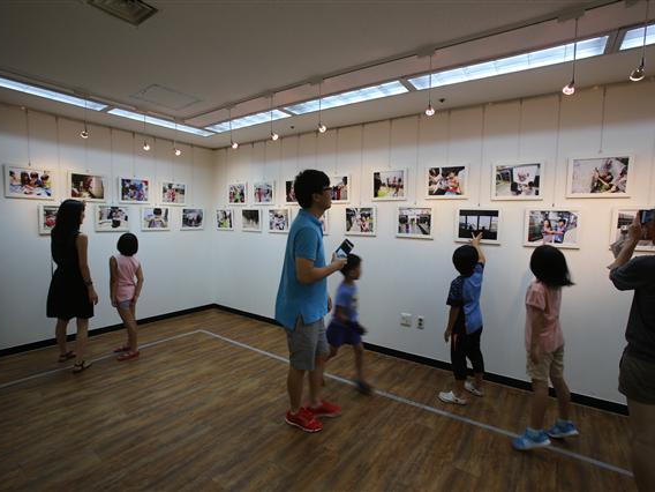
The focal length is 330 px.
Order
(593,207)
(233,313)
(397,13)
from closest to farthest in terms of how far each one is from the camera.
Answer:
1. (397,13)
2. (593,207)
3. (233,313)

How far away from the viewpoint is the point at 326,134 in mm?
4562

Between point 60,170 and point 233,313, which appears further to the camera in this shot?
point 233,313

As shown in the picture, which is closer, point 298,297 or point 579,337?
point 298,297

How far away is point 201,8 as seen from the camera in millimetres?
2014

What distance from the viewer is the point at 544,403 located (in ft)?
7.54

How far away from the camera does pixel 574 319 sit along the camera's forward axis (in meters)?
3.06

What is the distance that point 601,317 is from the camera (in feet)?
9.69

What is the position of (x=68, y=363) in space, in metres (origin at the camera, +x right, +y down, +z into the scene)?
(-2.93, 1.32, 3.66)

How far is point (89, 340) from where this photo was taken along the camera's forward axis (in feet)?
14.4

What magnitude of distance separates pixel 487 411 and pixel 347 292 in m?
1.59

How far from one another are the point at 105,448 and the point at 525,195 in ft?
13.5

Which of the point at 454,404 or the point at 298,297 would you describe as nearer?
the point at 298,297

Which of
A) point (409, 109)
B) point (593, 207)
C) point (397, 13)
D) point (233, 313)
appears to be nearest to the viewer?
point (397, 13)

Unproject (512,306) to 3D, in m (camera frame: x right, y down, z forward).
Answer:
(1.85, 0.60, 3.31)

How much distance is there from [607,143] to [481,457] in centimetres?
280

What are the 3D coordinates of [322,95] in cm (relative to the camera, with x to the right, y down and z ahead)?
(-6, -153, 333)

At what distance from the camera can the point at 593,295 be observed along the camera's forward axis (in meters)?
2.98

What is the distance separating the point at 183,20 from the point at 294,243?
5.35 feet

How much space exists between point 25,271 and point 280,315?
12.0 ft

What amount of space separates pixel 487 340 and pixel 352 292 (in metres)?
1.64

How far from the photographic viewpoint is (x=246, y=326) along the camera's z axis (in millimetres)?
5138

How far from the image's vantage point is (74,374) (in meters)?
3.40
